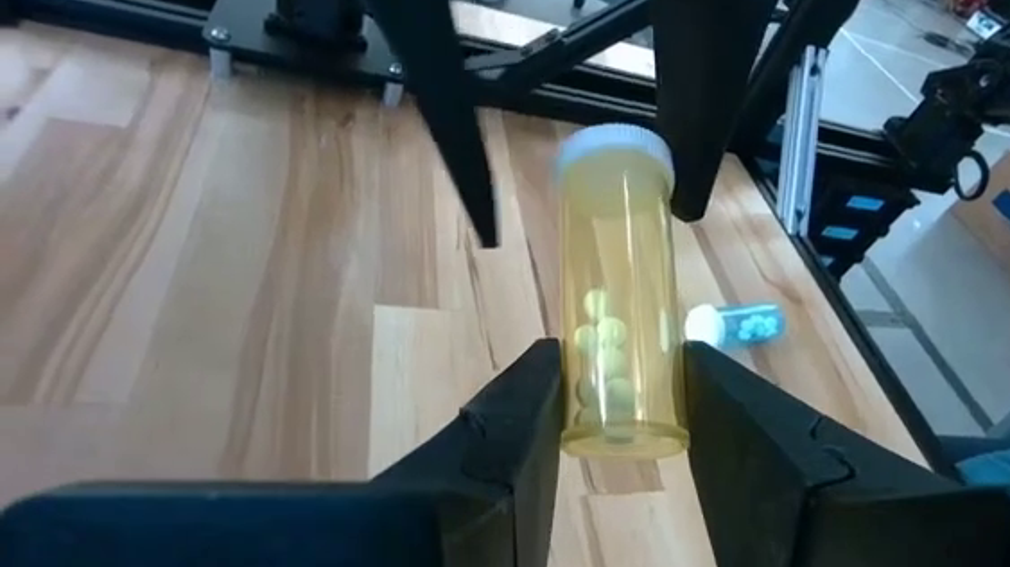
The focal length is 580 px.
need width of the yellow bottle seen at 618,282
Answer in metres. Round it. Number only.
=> 0.02
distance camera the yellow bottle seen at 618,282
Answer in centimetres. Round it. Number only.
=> 11
